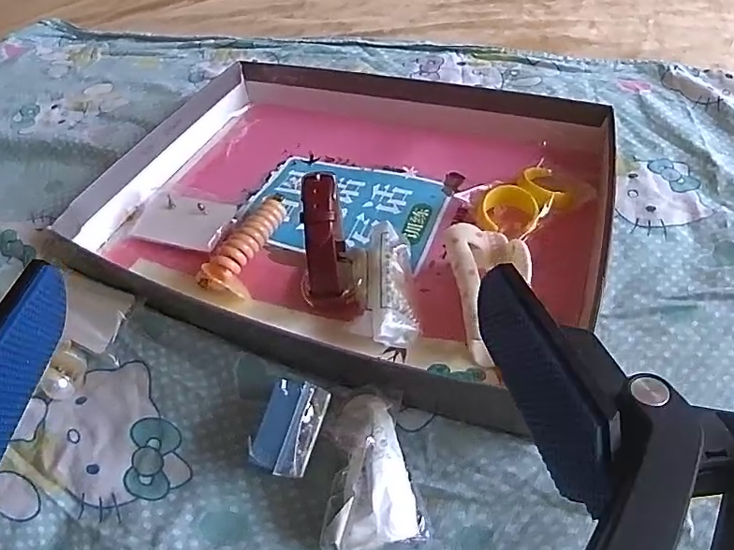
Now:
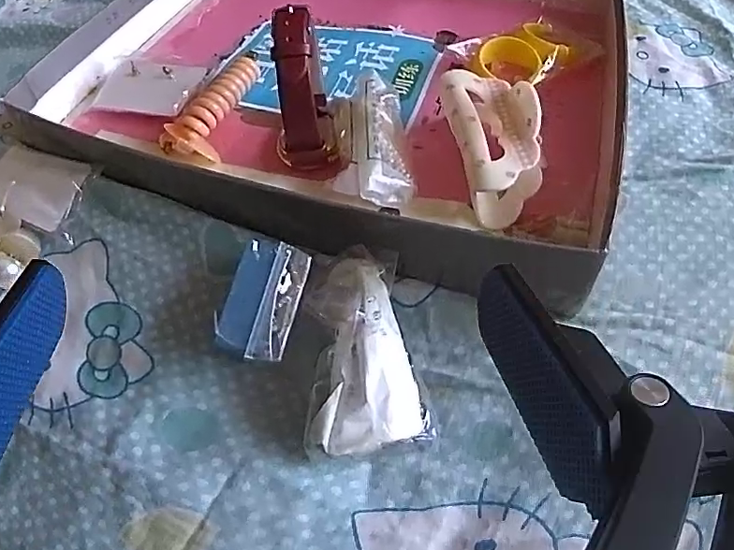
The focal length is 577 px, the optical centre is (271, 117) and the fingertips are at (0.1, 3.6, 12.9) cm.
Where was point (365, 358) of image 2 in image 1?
[372, 477]
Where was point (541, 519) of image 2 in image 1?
out of view
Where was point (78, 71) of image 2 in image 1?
[117, 199]
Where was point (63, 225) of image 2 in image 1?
[109, 348]
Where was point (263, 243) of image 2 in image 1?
[290, 381]
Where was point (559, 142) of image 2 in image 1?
[549, 285]
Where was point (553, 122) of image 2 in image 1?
[545, 266]
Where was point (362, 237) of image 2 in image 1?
[374, 376]
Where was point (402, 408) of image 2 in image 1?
[401, 516]
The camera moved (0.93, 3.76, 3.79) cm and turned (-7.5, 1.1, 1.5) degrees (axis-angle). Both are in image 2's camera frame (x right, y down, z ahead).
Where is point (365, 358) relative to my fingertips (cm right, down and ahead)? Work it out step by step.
Same point in image 1: (372, 477)
Lens distortion: too large to triangulate
Estimated depth ~ 17.7 cm
Right of the camera ~ 3.1 cm
Down from the camera ~ 8.0 cm
Offset = (right, down, depth) - fingertips = (3.1, 8.0, 17.7) - (0.1, 3.6, 12.9) = (3.0, 4.4, 4.8) cm
Would the fingertips close on that exact spot? no
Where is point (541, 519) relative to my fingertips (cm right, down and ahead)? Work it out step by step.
Same point in image 1: out of view, so can't triangulate
Estimated depth ~ 13.6 cm
Right of the camera ~ 8.7 cm
Down from the camera ~ 12.9 cm
Offset = (right, down, depth) - fingertips = (8.7, 12.9, 13.6) - (0.1, 3.6, 12.9) = (8.6, 9.3, 0.7) cm
Would the fingertips close on that exact spot? no
